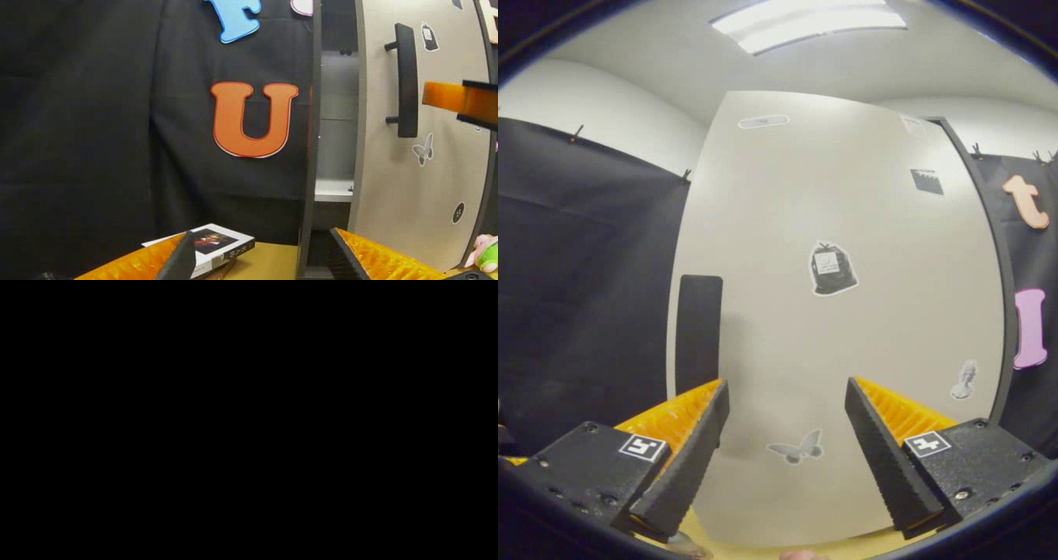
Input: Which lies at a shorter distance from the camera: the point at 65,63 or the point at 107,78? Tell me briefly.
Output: The closer one is the point at 65,63.
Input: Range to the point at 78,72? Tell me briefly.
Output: Approximately 714 millimeters.
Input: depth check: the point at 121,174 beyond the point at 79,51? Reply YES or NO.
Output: YES.
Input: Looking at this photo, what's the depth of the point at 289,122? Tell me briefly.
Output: Its depth is about 896 millimeters.
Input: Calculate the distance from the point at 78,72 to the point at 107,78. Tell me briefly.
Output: Roughly 112 millimeters in a straight line.
